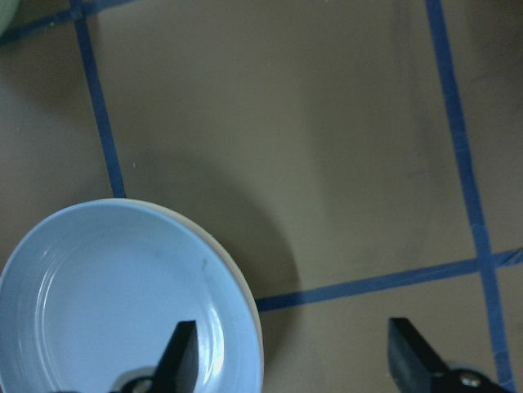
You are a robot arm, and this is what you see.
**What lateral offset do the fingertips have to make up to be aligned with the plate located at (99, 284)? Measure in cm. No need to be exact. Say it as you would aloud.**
left by fourteen centimetres

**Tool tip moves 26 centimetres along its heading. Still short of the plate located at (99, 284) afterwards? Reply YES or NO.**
NO

